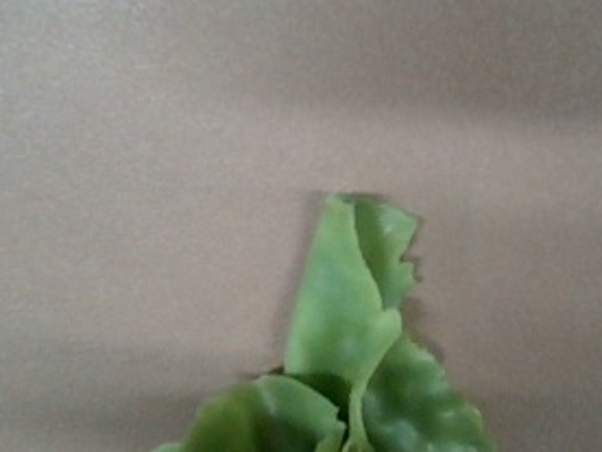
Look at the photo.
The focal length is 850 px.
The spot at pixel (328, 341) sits 15 centimeters from the camera.
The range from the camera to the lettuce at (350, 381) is 15 centimeters.
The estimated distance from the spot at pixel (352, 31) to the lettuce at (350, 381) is 6 centimeters.
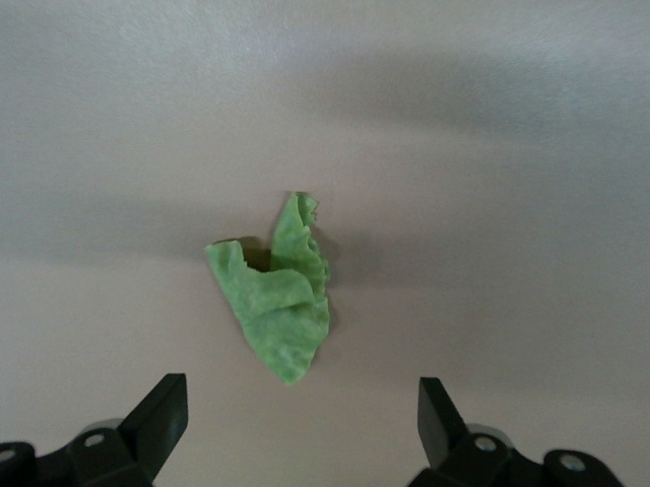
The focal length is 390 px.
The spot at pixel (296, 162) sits 23 centimeters from the camera.
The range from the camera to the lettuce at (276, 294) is 24 centimeters.
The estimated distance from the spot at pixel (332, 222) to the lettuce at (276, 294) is 6 centimeters.
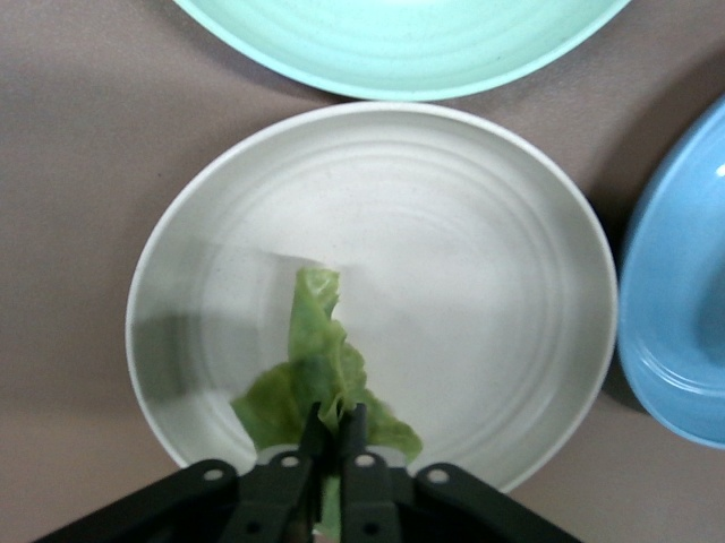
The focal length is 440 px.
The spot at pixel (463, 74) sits 15 centimeters from the camera.
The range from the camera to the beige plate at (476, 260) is 19 centimeters.
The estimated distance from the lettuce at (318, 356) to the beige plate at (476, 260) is 8 centimeters.
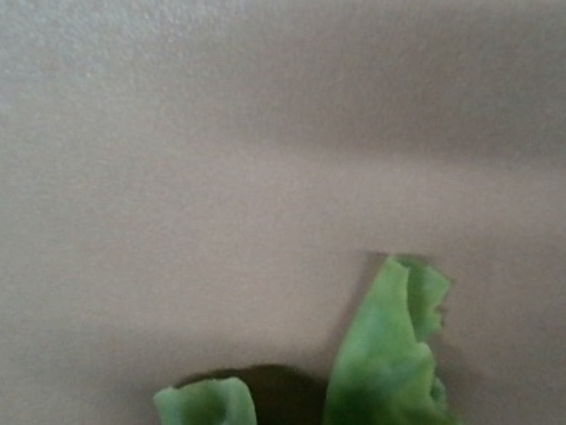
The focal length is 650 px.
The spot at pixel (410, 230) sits 14 centimeters from the camera.
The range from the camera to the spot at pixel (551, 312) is 14 centimeters.
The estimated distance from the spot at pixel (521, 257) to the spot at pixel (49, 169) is 11 centimeters.
